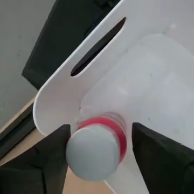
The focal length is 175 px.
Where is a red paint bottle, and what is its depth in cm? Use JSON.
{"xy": [100, 145], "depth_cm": 8.4}
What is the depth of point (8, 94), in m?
1.240
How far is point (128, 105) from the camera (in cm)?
17.9
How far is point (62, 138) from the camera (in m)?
0.085
